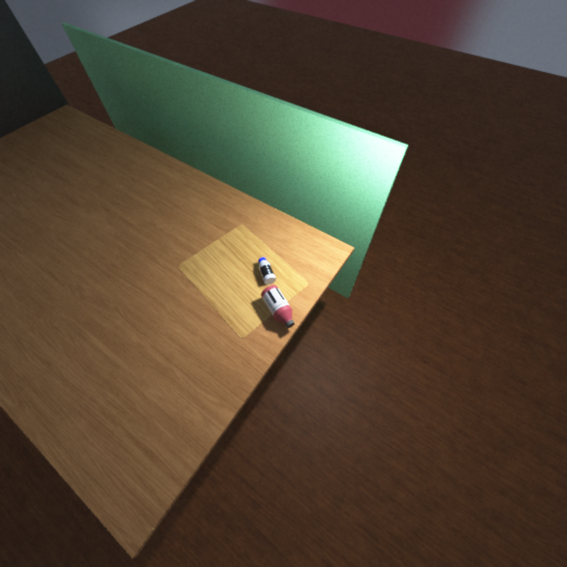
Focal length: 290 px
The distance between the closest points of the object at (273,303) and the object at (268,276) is 0.039 m.
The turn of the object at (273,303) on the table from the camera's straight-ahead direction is 29 degrees.
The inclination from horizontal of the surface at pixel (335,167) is 90 degrees.
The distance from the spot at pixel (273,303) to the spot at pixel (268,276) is 0.118 m.
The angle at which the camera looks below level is 59 degrees.
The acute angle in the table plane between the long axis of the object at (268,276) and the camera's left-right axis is 70 degrees.
